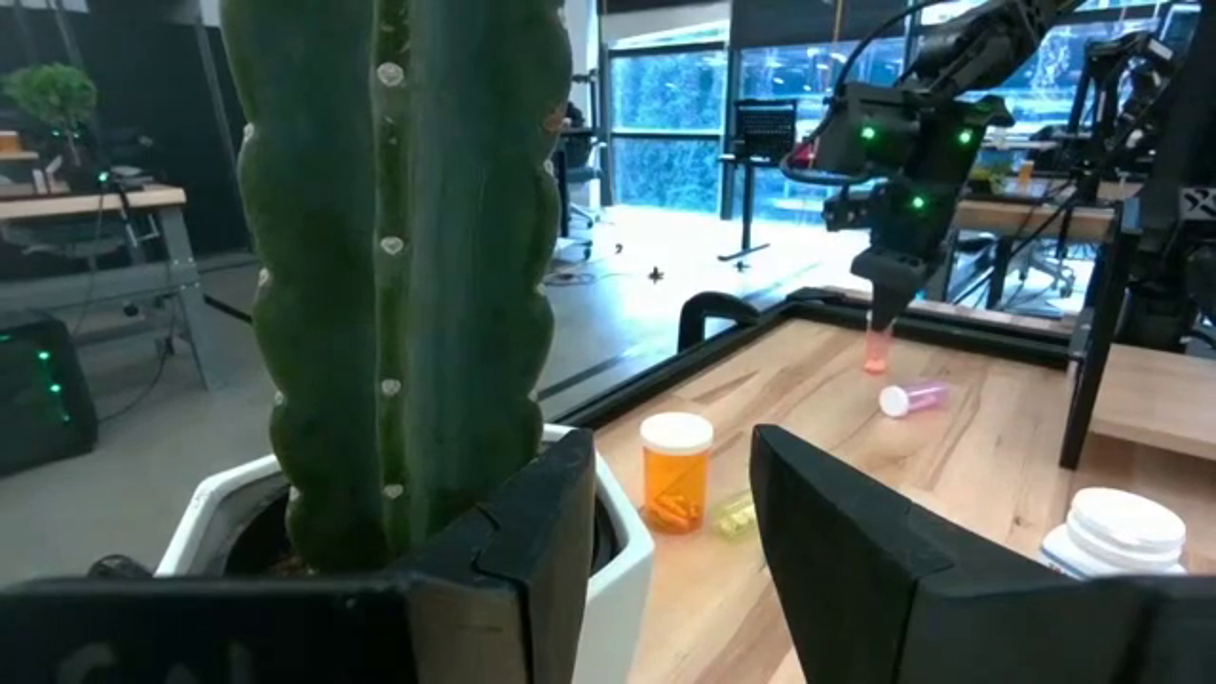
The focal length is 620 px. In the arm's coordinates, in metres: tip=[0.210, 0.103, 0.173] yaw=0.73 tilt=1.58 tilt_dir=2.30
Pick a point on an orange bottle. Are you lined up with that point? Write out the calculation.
Orange bottle: pixel (677, 434)
Going straight down, the gripper lands: below the picture
Error right in the picture ≈ 0.029 m
Error up in the picture ≈ 0.245 m
Picture right, in the arm's axes = (cos(yaw), sin(yaw)) = (cos(0.73), sin(0.73)) = (0.745, 0.667)
Picture up, in the arm's axes = (-sin(yaw), cos(yaw)) = (-0.667, 0.745)
Move = error right * picture right + error up * picture up = 0.029 * (0.745, 0.667) + 0.245 * (-0.667, 0.745) = (-0.142, 0.202) m
Target = tip + move = (0.210, 0.103) + (-0.142, 0.202) = (0.068, 0.305) m
Distance to move = sqrt((-0.142)^2 + 0.202^2) = 0.247 m
Lined up (within 0.02 m)? 0.247 >= 0.02, so no
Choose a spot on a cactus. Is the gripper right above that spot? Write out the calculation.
Cactus: pixel (399, 190)
Going straight down, the gripper lands: below the picture
Error right in the picture ≈ -0.052 m
Error up in the picture ≈ 0.024 m
Picture right, in the arm's axes = (cos(yaw), sin(yaw)) = (cos(0.73), sin(0.73)) = (0.745, 0.667)
Picture up, in the arm's axes = (-sin(yaw), cos(yaw)) = (-0.667, 0.745)
Move = error right * picture right + error up * picture up = -0.052 * (0.745, 0.667) + 0.024 * (-0.667, 0.745) = (-0.055, -0.017) m
Target = tip + move = (0.210, 0.103) + (-0.055, -0.017) = (0.155, 0.086) m
Distance to move = sqrt((-0.055)^2 + (-0.017)^2) = 0.058 m
Lined up (within 0.02 m)? 0.058 >= 0.02, so no
